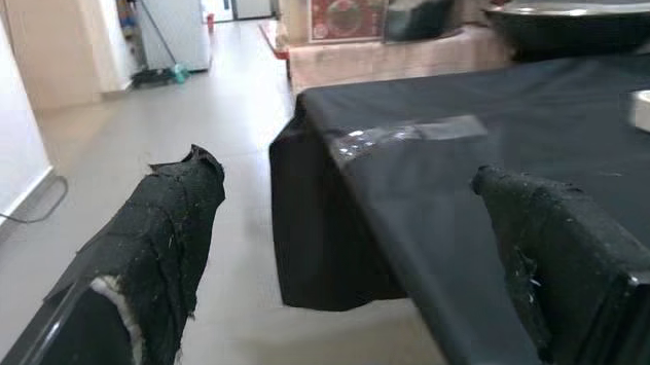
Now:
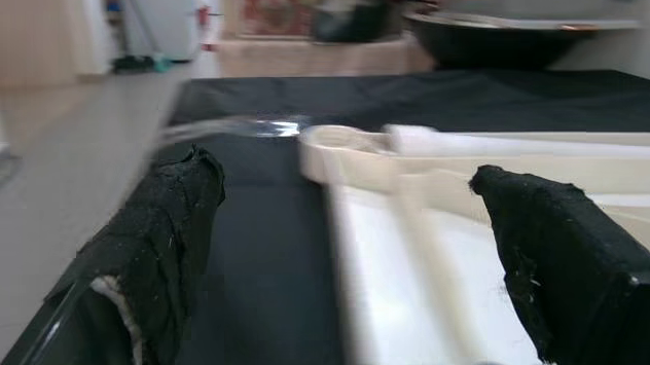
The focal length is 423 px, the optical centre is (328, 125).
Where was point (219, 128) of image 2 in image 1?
[392, 133]
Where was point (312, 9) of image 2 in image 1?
[381, 10]
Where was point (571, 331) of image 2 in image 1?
on the gripper
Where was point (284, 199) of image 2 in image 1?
hidden
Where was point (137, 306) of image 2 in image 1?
on the gripper
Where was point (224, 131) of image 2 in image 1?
[400, 135]
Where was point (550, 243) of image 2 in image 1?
on the gripper
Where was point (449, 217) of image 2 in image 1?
out of view
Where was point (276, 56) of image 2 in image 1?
[348, 58]
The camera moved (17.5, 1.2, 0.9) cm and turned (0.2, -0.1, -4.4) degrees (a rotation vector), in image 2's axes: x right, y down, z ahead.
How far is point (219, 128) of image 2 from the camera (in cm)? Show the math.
Same point in image 1: (392, 133)
Lens distortion: small
With the camera's turn undone = (392, 133) rotated by (-0.2, 0.1, 4.4) degrees = (392, 139)
Shift in x = 392 − 219 = 173 px
Pixels from centre = 392 − 328 = 64 px
Depth = (focal length × move right − pixels from centre × move ahead) / shift = (423 × 17.5 − 64 × 0.9) / 173 = (7402.5 − 57.6) / 173 = 7344.9 / 173 = 42.5 cm
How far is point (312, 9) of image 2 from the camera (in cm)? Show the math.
Same point in image 1: (381, 10)
Lens distortion: small
With the camera's turn undone = (381, 10) rotated by (-0.2, 0.1, 4.4) degrees = (390, 16)
Shift in x = 390 − 312 = 78 px
Pixels from centre = 390 − 328 = 62 px
Depth = (focal length × move right − pixels from centre × move ahead) / shift = (423 × 17.5 − 62 × 0.9) / 78 = (7402.5 − 55.8) / 78 = 7346.7 / 78 = 94.2 cm
